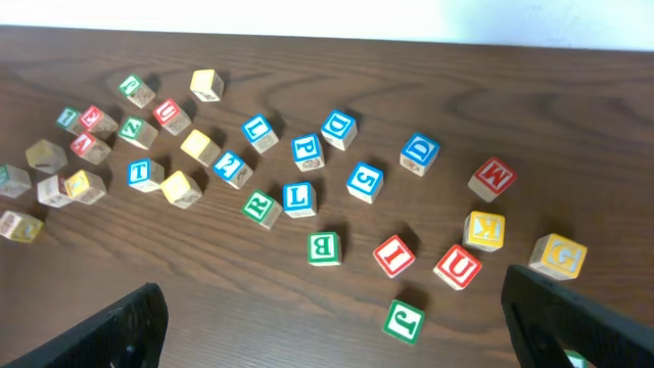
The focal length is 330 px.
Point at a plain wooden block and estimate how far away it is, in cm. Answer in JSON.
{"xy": [46, 154], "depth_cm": 45.0}
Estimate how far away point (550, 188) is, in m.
0.340
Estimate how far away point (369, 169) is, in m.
0.352
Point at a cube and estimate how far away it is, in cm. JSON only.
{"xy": [457, 269], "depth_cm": 30.4}
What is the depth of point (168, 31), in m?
0.528
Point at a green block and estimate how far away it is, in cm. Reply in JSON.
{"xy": [403, 326], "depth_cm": 29.6}
